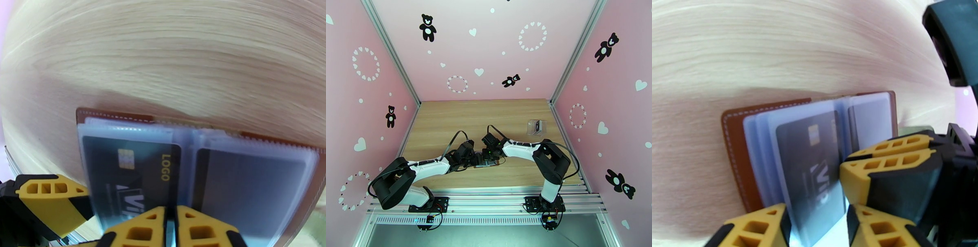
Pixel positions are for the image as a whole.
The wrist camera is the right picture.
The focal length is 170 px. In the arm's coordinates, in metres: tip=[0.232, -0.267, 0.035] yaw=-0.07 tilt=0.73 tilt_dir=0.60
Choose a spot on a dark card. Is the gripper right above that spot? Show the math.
Dark card: pixel (811, 162)
Spot straight below the gripper: (811, 204)
Error right in the picture ≈ 0.000 m
Error up in the picture ≈ 0.027 m
Picture right, in the arm's axes = (cos(yaw), sin(yaw)) = (cos(-0.07), sin(-0.07)) = (0.998, -0.070)
Picture up, in the arm's axes = (-sin(yaw), cos(yaw)) = (0.070, 0.998)
Move = error right * picture right + error up * picture up = 0.000 * (0.998, -0.070) + 0.027 * (0.070, 0.998) = (0.002, 0.027) m
Target = tip + move = (0.232, -0.267) + (0.002, 0.027) = (0.234, -0.240) m
Distance to move = sqrt(0.002^2 + 0.027^2) = 0.027 m
Lined up (within 0.02 m)? 0.027 >= 0.02, so no
